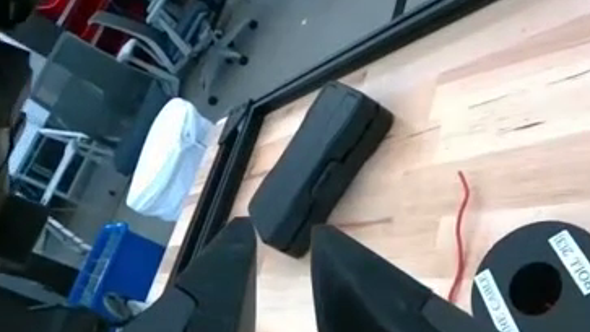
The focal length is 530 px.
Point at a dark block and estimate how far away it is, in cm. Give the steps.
Position in the image: (319, 166)
Endpoints: (268, 245), (364, 94)
Apparent size = √((364 − 268)² + (245 − 94)²) = 179 px
True size ≈ 15.6 cm
Depth = focal length × true size / apparent size = 530 × 15.6 / 179 = 46.2 cm
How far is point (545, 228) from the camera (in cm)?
24.9
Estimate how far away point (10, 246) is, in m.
0.251
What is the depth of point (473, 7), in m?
0.427
